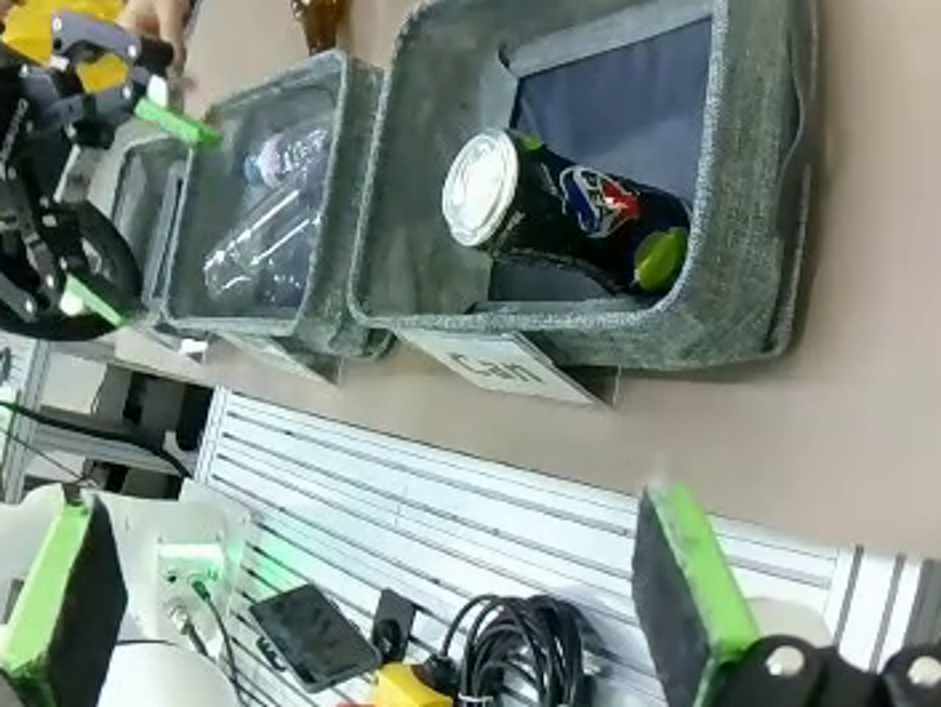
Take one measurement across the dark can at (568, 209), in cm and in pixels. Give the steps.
True span ≈ 4.7 cm
Edges: (549, 262), (584, 167)
Apparent span = sqrt((584 - 549)^2 + (262 - 167)^2) = 101 px
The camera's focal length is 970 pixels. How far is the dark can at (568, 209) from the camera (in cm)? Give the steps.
Depth = focal length * true span / apparent span = 970 * 4.7 / 101 = 45.1 cm
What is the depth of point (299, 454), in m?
1.111
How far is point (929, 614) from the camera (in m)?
0.455
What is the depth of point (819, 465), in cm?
39.6
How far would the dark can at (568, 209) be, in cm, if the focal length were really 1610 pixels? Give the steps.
Depth = focal length * true span / apparent span = 1610 * 4.7 / 101 = 74.9 cm
